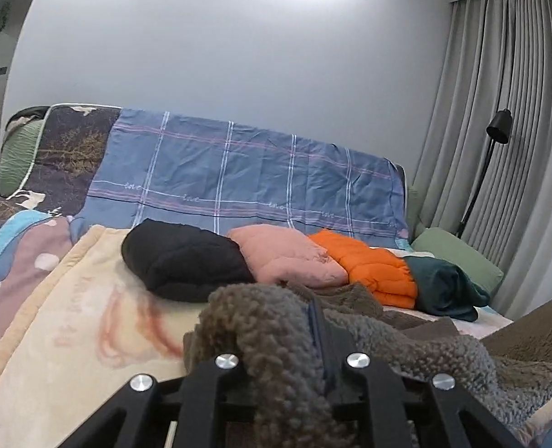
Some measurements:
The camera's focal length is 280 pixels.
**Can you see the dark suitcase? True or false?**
false

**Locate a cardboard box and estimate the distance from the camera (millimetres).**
no cardboard box visible

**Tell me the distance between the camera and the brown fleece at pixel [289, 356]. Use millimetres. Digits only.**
78

